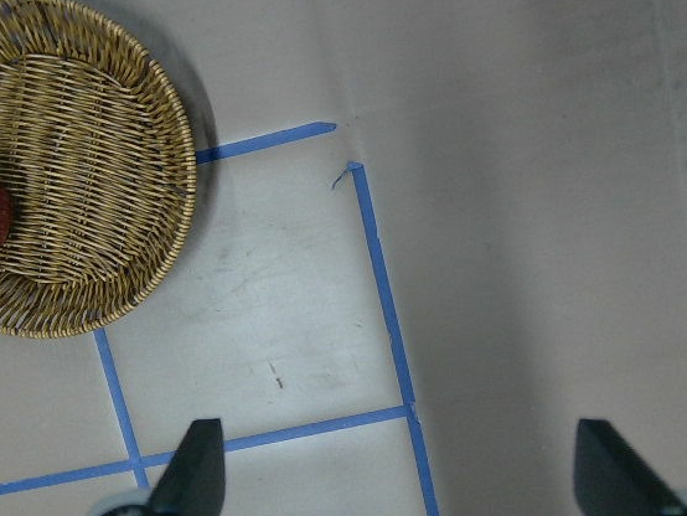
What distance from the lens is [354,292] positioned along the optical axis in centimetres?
46.4

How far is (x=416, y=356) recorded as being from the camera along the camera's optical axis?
18.55 inches

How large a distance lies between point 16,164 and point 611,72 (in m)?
0.459

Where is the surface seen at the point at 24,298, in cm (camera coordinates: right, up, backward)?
(-25.3, -3.2, -46.0)

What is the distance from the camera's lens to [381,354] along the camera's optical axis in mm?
472

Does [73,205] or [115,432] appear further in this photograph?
[115,432]

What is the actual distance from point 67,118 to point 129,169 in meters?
0.061

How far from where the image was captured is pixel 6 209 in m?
0.438

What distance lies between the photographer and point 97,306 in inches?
17.73

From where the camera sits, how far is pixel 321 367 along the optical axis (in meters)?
0.477

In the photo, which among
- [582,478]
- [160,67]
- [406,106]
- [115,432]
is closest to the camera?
[582,478]

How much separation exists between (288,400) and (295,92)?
0.815 feet

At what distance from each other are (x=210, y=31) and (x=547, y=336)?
13.86 inches

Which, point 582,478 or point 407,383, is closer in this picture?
point 582,478

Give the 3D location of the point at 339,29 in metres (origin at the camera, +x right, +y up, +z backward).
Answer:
(-0.003, 0.170, -0.426)

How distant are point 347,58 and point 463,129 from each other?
0.102m

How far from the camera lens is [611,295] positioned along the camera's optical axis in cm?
45.3

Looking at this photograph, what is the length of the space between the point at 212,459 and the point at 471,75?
37.3 cm

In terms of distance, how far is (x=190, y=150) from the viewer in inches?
16.21

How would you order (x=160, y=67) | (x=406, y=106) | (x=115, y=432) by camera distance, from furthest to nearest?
(x=115, y=432), (x=406, y=106), (x=160, y=67)

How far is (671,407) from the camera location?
1.537ft

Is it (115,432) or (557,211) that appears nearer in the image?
(557,211)

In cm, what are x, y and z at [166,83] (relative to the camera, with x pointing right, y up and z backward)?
(-12.4, 12.2, -40.4)
